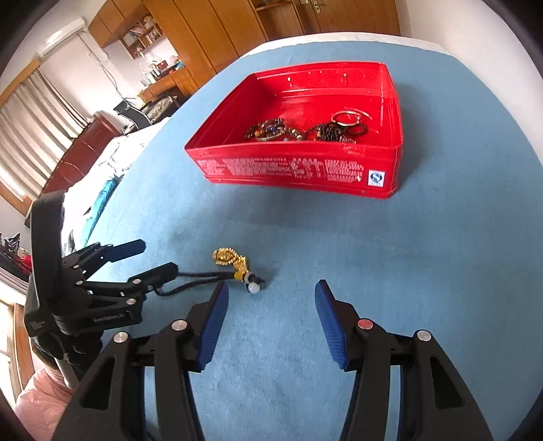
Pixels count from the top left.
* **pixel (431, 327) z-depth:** 11.8 cm
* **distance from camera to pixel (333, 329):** 8.1 cm
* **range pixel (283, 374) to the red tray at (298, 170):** 18.6 cm
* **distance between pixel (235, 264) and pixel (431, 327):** 19.1 cm
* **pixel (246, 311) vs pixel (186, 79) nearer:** pixel (246, 311)
